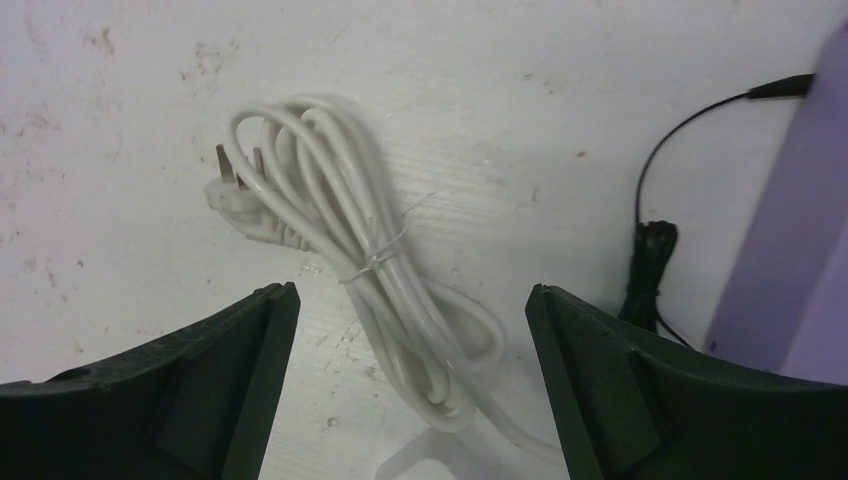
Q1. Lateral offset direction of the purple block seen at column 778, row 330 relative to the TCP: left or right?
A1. Right

